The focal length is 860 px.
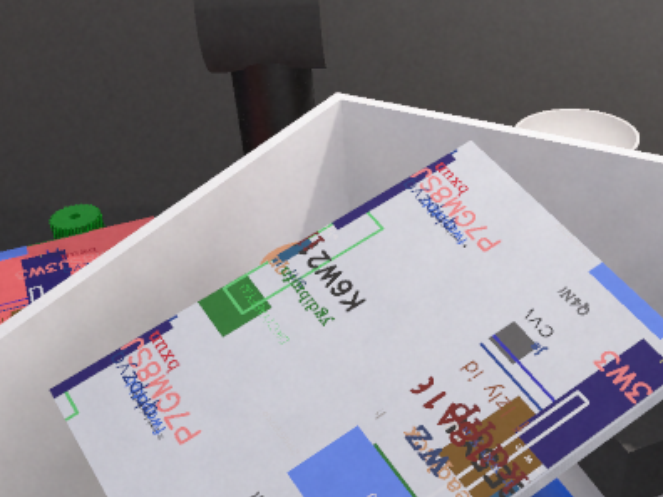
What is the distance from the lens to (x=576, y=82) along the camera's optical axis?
993 millimetres

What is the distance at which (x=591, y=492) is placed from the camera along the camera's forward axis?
1.577 feet

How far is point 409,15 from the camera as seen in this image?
1.22 m

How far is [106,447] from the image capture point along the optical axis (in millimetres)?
338

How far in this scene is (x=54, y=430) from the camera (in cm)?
41.2

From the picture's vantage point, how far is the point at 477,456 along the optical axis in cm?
31.3

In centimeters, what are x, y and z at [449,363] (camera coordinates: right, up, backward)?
(4.8, -4.6, -33.9)

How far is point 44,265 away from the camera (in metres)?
0.69

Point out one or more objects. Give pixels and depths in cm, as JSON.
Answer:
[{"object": "cube", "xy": [645, 456], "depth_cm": 44.8}, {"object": "book", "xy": [362, 412], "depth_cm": 33.1}]

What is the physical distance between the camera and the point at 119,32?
1.24 m

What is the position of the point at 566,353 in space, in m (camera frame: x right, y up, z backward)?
(0.094, -0.042, -0.334)
